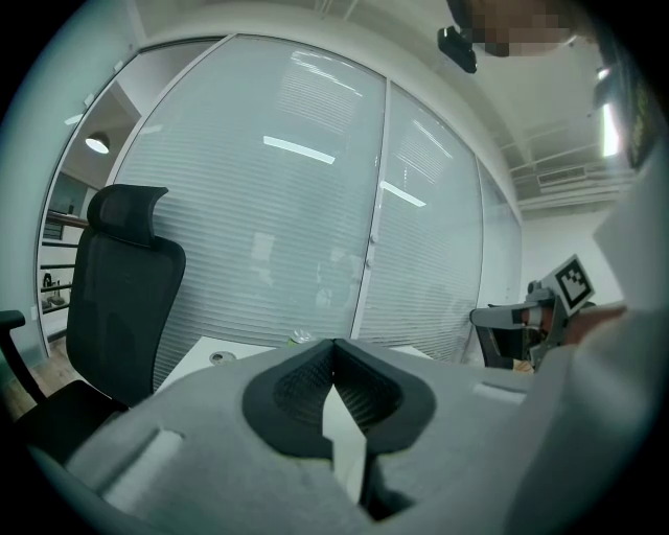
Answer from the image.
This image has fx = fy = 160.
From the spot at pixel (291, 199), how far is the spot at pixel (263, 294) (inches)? 13.1 in
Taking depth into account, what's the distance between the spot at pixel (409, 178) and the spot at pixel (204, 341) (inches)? 41.0 in
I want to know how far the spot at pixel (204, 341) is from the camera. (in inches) 13.4 in
